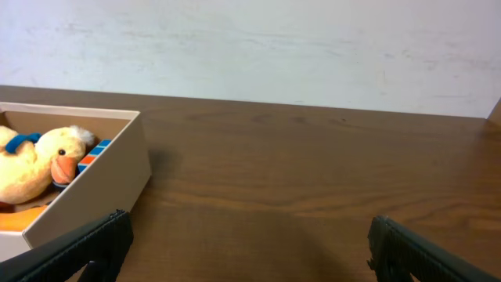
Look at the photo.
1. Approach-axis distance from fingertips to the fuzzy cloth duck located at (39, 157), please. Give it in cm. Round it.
18 cm
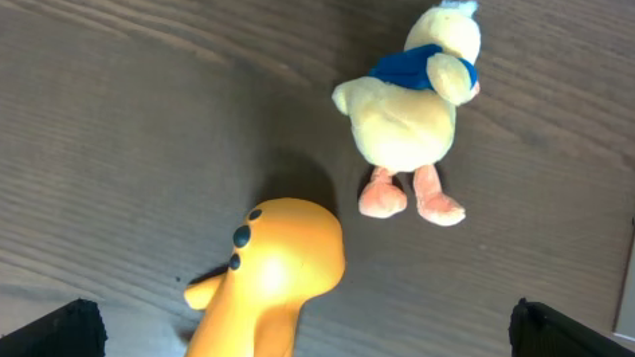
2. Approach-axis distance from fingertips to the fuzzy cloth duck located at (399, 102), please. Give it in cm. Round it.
18 cm
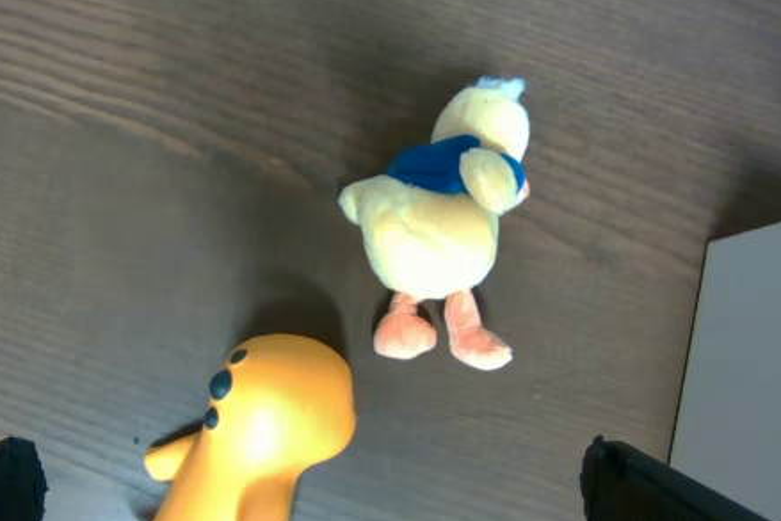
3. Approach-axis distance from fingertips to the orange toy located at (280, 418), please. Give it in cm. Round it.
12 cm
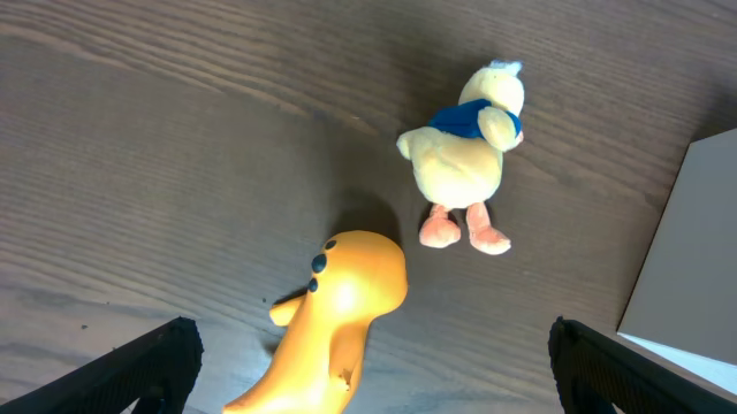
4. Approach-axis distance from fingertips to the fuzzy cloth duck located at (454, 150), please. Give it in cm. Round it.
18 cm
